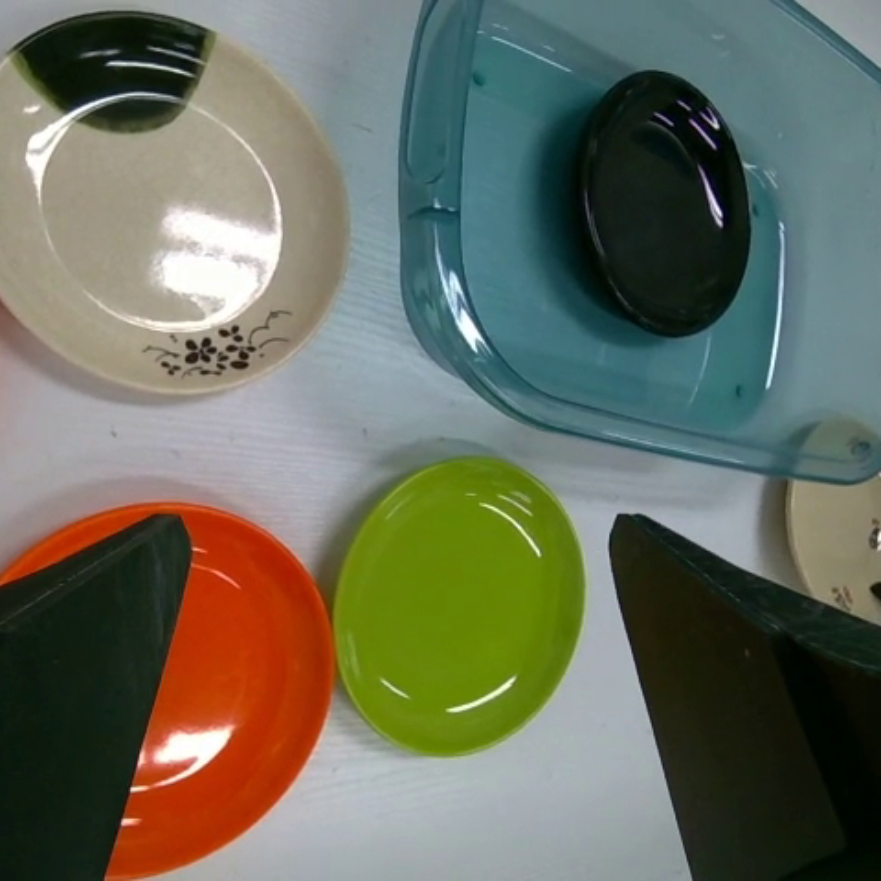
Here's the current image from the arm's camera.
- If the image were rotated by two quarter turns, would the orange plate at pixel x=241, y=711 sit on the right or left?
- right
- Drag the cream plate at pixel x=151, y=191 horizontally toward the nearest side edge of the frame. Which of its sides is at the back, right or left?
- right
